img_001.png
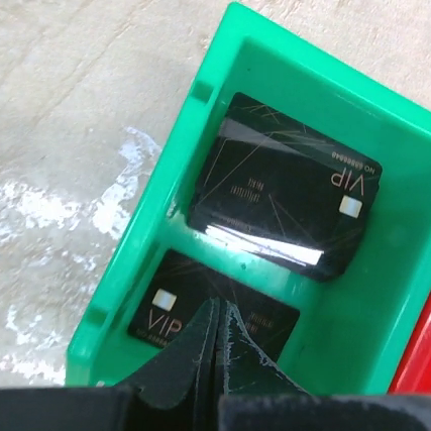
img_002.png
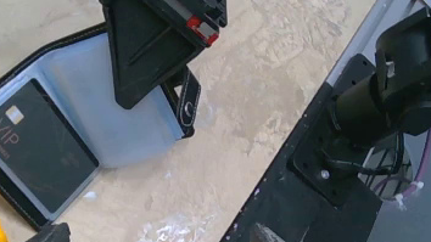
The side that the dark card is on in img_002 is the left.
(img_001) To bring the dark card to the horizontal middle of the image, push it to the left.
